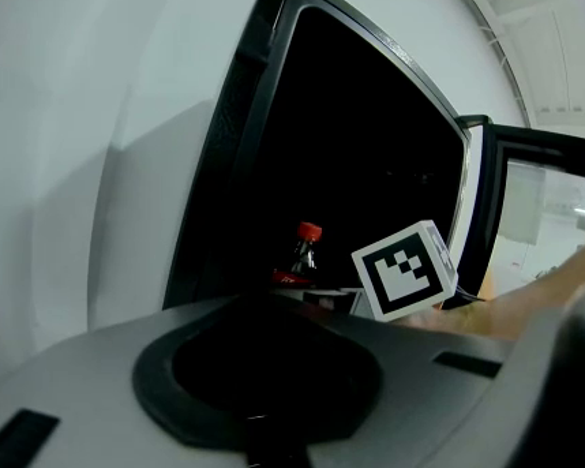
Pick the farther one: point x=113, y=161 or point x=126, y=206.
(a) point x=113, y=161
(b) point x=126, y=206
(b) point x=126, y=206

Pick the farther one: point x=255, y=79 or point x=165, y=202.
(a) point x=165, y=202
(b) point x=255, y=79
(a) point x=165, y=202

Pick the farther one: point x=420, y=74 or point x=158, y=231.
(a) point x=420, y=74
(b) point x=158, y=231
(b) point x=158, y=231

How far away from the viewer does point x=165, y=51 sit?
(a) 5 in
(b) 7 in
(c) 11 in
(d) 17 in
(c) 11 in

How far is it from point x=165, y=51 over to point x=255, y=79?
(a) 37 in
(b) 17 in
(b) 17 in

how far away is point x=113, y=161 from point x=126, y=206
(a) 6 in
(b) 4 in
(b) 4 in

